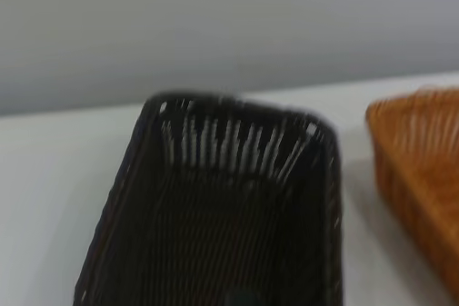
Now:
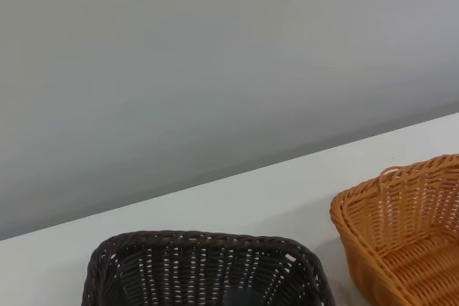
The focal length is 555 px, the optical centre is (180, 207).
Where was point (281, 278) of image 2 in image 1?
[301, 149]
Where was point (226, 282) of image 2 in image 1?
[255, 146]
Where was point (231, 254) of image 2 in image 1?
[262, 120]
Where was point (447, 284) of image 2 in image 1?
out of view
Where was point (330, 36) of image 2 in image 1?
out of view
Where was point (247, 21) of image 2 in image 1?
out of view
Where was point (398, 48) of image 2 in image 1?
out of view
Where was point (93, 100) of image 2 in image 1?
out of view
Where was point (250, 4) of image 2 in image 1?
out of view
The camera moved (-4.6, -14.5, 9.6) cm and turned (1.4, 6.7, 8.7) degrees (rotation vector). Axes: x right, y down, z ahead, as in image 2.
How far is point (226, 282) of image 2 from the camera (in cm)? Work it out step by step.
Same point in image 1: (255, 146)
Lens distortion: small
With the camera's turn undone = (255, 146) rotated by (-1.4, -6.7, -8.7) degrees = (181, 154)
Disparity in y = 154 - 282 = -128 px
Pixels from centre = 154 - 207 = -53 px
Depth = (focal length · move down - pixels from centre · move ahead) / disparity = (555 · (-14.5) - (-53) · 9.6) / (-128) = (-8047.5 - (-508.8)) / (-128) = -7538.7 / (-128) = 58.9 cm
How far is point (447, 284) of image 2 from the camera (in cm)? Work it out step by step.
Same point in image 1: out of view, so can't triangulate
Depth ≈ 62.2 cm
